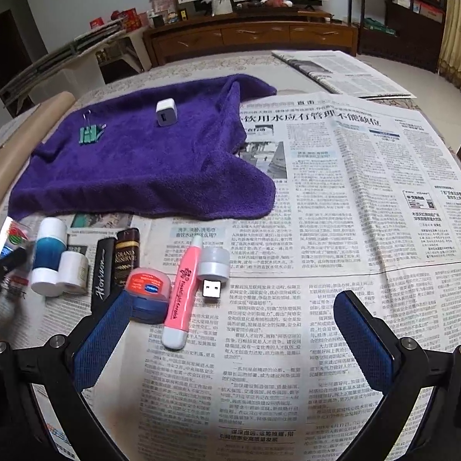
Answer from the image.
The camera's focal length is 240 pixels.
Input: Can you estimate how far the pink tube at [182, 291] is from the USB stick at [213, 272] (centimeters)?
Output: Roughly 2.7 cm.
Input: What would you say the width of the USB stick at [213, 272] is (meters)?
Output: Roughly 0.022 m.
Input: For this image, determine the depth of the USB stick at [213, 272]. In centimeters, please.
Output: Roughly 15.5 cm.
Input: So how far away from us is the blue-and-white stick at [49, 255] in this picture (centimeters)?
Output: Roughly 17.2 cm.
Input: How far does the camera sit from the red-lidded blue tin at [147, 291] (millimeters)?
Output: Roughly 151 mm.
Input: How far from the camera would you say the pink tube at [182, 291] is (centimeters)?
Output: Roughly 15.9 cm.
